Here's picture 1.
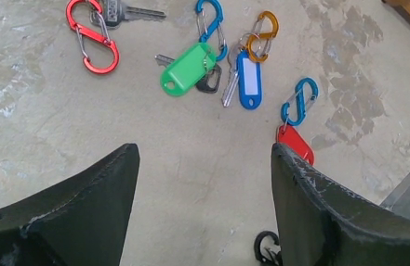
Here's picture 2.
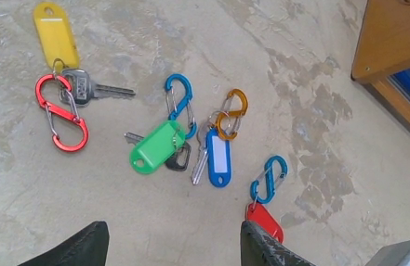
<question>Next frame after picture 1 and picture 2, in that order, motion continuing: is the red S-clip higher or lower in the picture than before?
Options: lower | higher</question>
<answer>lower</answer>
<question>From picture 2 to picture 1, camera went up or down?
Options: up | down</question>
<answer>down</answer>
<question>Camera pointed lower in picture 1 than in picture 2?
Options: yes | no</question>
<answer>yes</answer>
